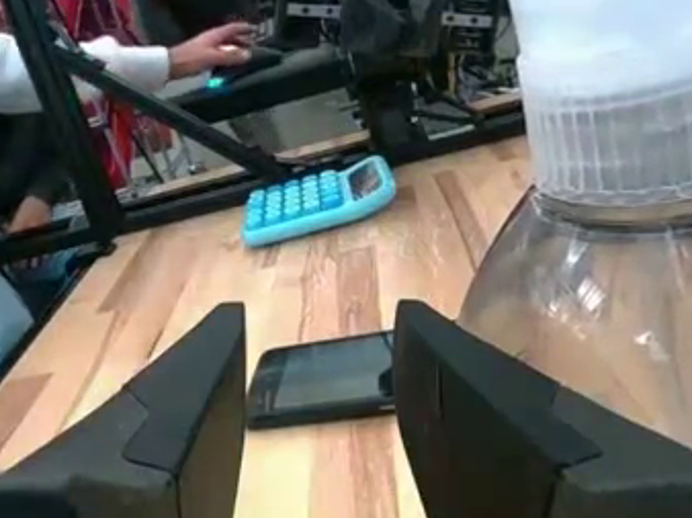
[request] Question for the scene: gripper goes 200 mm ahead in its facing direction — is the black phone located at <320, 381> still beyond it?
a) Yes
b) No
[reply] a
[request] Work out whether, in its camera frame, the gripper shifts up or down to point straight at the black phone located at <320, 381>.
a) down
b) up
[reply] a
